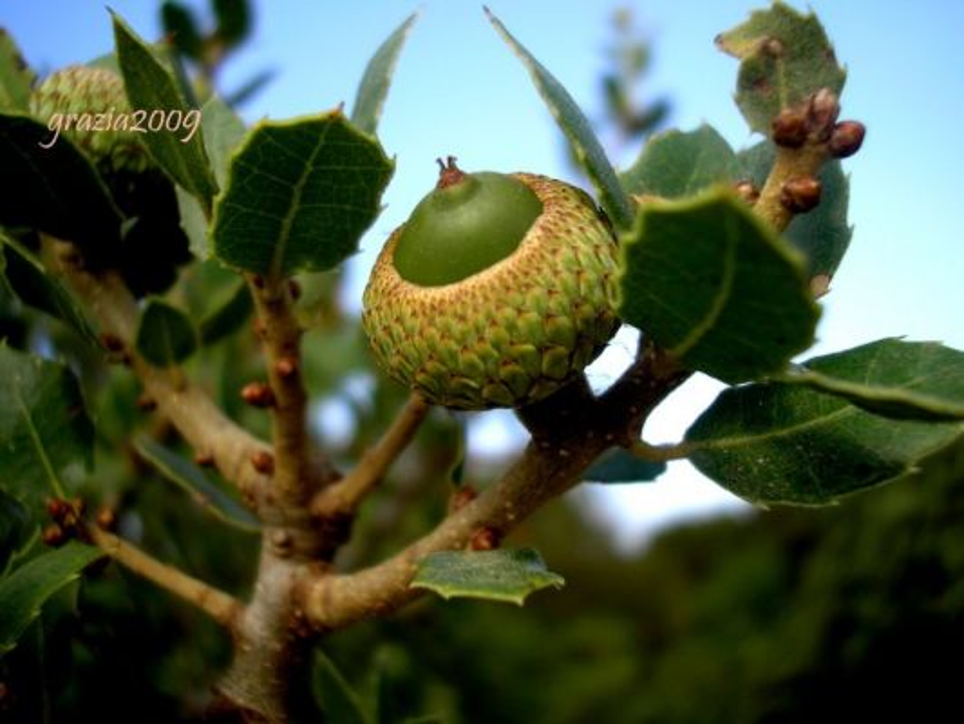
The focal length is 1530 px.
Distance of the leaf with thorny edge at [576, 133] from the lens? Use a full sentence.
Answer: The depth of the leaf with thorny edge at [576, 133] is 11.1 cm.
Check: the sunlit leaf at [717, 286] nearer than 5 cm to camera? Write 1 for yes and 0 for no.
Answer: 0
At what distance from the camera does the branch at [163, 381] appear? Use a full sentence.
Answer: Looking through the camera, the branch at [163, 381] is about 15.4 cm away.
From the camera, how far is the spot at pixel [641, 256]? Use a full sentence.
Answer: The spot at pixel [641, 256] has a depth from the camera of 10.3 cm.
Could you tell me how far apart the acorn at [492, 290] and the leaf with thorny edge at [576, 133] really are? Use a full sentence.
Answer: From the acorn at [492, 290] to the leaf with thorny edge at [576, 133] it is 1.4 cm.
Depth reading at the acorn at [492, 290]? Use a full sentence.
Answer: The acorn at [492, 290] lies at roughly 11.6 cm from the camera.
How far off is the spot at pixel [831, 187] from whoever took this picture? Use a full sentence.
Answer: The spot at pixel [831, 187] is at a depth of 12.9 cm.
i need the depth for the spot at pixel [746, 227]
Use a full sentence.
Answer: Looking through the camera, the spot at pixel [746, 227] is about 9.7 cm away.
